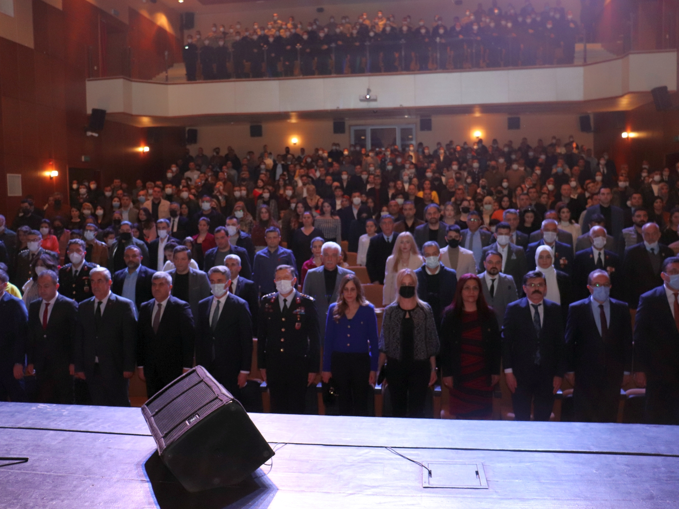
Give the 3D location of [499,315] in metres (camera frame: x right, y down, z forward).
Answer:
(1.35, 0.51, 5.02)

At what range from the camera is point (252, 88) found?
1503cm

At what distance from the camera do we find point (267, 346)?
4464mm

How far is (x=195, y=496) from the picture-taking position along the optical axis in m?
2.47

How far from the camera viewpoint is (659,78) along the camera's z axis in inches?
475

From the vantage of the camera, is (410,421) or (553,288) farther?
(553,288)

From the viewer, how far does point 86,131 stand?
47.1ft

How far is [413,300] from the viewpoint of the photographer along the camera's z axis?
14.1 ft

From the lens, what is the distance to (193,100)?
600 inches

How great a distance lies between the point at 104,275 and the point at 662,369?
4.20 m

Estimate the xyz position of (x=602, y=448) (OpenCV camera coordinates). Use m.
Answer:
(1.24, 0.92, 2.82)

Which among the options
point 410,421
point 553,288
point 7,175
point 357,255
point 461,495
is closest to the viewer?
point 461,495

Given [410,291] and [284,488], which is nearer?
[284,488]

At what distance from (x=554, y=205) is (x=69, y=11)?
1171 centimetres

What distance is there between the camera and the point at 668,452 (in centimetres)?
279

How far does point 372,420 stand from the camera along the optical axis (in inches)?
129

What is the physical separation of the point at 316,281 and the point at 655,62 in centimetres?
1025

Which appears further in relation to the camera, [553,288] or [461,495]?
[553,288]

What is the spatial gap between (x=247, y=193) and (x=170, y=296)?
7.17 metres

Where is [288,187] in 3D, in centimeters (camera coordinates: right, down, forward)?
(-102, -133, 1175)

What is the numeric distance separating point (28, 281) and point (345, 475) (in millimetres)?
4745

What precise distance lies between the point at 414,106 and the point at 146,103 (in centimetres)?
671

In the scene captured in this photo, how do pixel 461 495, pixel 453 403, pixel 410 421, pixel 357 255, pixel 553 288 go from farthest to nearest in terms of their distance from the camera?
1. pixel 357 255
2. pixel 553 288
3. pixel 453 403
4. pixel 410 421
5. pixel 461 495
